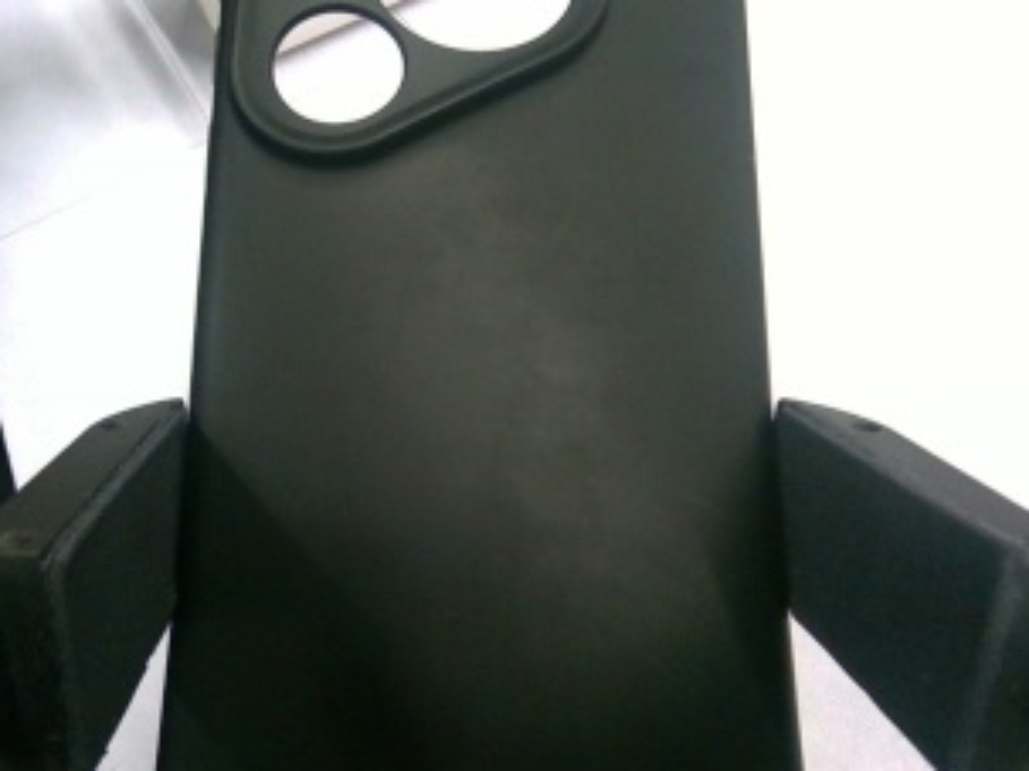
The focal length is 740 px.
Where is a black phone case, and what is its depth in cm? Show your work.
Position in the image: (480, 630)
Edge pixels: (195, 407), (769, 407)
Size in pixels = 769 - 195 = 574 px
Actual size ≈ 6.7 cm
Distance from the camera = focal length · actual size / size in pixels = 740 · 6.7 / 574 = 8.6 cm
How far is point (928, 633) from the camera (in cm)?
6.5
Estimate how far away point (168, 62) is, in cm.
31.9
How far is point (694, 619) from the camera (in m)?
0.08
